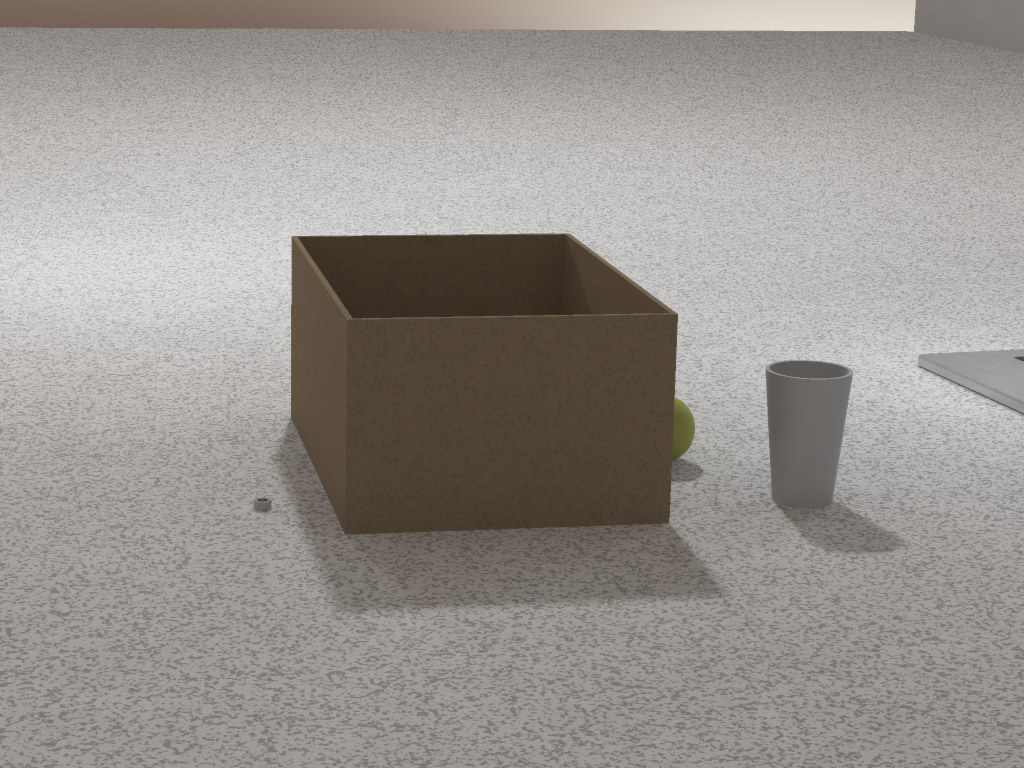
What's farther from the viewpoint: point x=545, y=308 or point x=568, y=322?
point x=545, y=308

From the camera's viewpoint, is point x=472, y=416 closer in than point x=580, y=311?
yes

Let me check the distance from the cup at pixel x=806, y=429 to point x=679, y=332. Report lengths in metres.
0.71 metres

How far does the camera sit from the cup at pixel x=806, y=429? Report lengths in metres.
1.91 metres

